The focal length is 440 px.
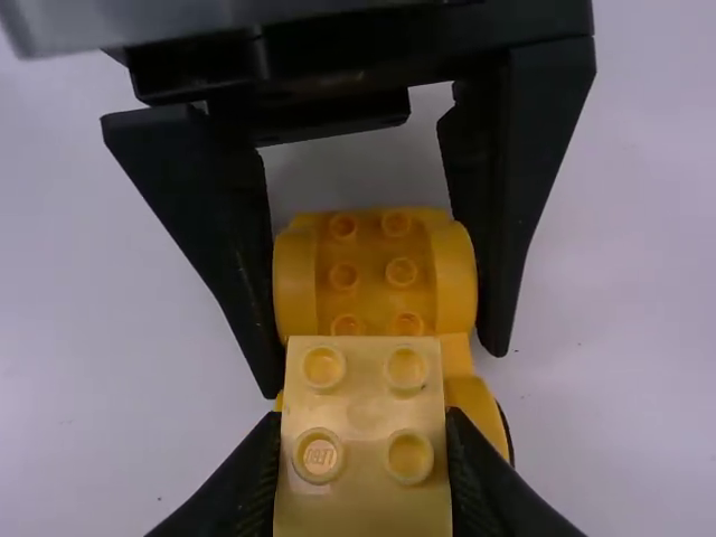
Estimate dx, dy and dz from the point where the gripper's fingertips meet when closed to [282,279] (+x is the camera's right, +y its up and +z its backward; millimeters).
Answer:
(-19, 33, -13)

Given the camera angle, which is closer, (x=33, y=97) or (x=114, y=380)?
(x=114, y=380)

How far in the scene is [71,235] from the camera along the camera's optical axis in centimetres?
15.9

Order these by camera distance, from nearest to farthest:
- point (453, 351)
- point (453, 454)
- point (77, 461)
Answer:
point (453, 454) → point (453, 351) → point (77, 461)

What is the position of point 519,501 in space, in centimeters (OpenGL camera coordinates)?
(2.1, -3.0, -5.8)

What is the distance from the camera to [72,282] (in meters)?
0.152

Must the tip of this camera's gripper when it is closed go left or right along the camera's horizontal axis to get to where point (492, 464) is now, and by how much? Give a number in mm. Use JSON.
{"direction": "right", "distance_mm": 20}

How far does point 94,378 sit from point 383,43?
5.16 inches

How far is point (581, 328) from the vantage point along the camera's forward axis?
146 mm

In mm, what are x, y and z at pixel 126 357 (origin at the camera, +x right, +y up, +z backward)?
(-76, -27, -142)

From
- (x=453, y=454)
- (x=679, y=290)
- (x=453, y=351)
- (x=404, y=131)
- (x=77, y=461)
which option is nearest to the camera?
(x=453, y=454)

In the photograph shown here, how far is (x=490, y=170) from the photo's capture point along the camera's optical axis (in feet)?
0.335

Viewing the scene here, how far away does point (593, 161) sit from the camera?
6.78 inches

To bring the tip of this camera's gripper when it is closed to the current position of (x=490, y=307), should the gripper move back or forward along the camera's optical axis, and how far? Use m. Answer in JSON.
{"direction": "forward", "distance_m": 0.023}

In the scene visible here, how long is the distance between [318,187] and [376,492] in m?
0.115

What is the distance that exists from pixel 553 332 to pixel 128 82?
0.652 ft

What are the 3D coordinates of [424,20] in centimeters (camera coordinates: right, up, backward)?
(1.2, 4.8, -8.3)

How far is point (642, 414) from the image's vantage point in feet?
0.444

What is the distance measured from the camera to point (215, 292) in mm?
105

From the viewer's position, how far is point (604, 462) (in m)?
0.130

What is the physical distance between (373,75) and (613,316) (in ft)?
0.377

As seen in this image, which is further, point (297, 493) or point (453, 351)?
point (453, 351)

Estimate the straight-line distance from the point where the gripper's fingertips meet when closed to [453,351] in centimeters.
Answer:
3.1

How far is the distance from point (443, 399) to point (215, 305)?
0.090 m

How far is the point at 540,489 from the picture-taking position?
127 millimetres

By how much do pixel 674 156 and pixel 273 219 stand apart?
16.0 centimetres

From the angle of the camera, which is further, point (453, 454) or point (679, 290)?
point (679, 290)
